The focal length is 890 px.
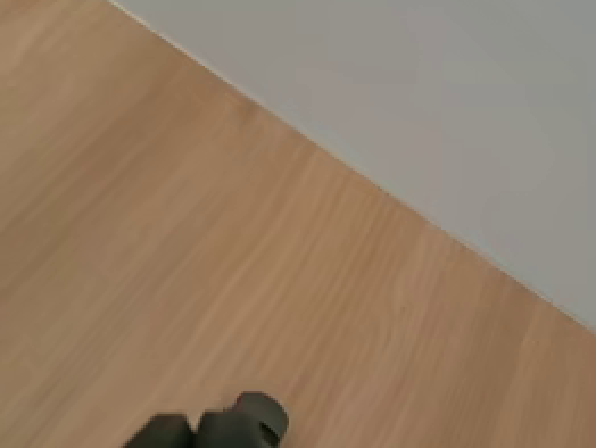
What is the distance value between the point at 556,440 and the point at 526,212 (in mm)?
130

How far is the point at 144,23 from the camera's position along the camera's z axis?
0.54 metres

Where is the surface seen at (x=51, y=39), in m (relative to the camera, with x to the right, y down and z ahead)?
(-0.142, -0.106, 0.506)

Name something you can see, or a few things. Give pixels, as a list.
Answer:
- car (260, 419)

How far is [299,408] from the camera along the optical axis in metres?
0.43

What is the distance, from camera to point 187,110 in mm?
519

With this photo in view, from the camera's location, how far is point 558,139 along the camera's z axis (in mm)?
478

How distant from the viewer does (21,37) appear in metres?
0.50

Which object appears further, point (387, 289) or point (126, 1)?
point (126, 1)

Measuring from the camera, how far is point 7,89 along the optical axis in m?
0.47

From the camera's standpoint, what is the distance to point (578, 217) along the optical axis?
19.84 inches

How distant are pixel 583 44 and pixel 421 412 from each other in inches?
8.10

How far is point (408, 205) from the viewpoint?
55.0 cm

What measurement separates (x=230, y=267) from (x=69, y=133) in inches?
4.45

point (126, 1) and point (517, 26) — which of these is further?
point (126, 1)

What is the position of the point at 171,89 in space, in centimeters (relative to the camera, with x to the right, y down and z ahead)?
(-7.5, -8.0, 52.3)

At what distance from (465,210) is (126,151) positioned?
0.20 metres
